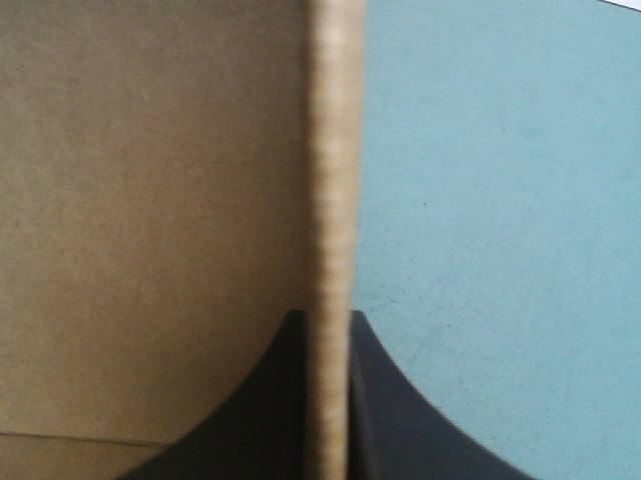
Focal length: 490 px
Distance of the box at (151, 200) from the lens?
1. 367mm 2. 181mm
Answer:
2. 181mm
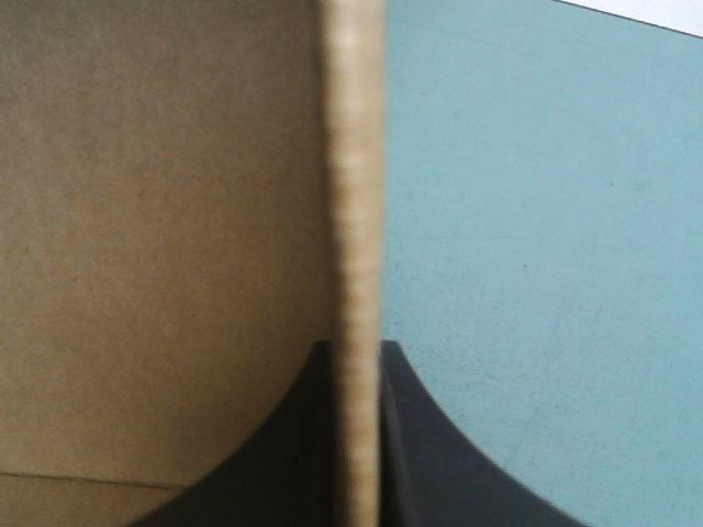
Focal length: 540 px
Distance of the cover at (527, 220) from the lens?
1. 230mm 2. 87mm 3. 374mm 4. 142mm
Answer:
3. 374mm
